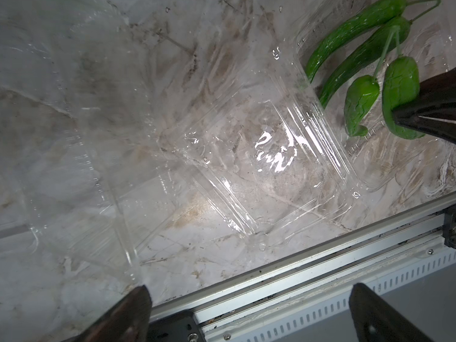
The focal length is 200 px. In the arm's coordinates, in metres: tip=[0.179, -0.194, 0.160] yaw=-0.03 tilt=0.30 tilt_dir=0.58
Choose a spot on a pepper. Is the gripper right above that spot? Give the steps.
Pepper: pixel (388, 8)
Where the gripper would land: (219, 185)
Error right in the image ≈ 0.152 m
Error up in the image ≈ 0.159 m
Image right, in the arm's axes = (cos(yaw), sin(yaw)) = (cos(-0.03), sin(-0.03)) = (1.000, -0.030)
Image up, in the arm's axes = (-sin(yaw), cos(yaw)) = (0.030, 1.000)
Move = error right × image right + error up × image up = 0.152 × (1.000, -0.030) + 0.159 × (0.030, 1.000) = (0.157, 0.154) m
New position = tip + move = (0.179, -0.194) + (0.157, 0.154) = (0.336, -0.040) m
Length of the move = √(0.157² + 0.154²) = 0.220 m
Lined up (within 0.02 m)? 0.220 ≥ 0.02, so no
